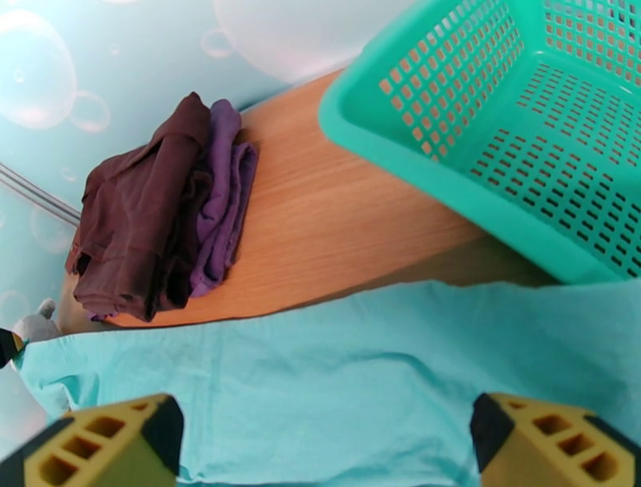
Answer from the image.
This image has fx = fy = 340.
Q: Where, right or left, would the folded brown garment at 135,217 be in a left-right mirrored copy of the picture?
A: right
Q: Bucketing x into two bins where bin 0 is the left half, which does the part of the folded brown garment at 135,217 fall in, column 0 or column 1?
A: column 0
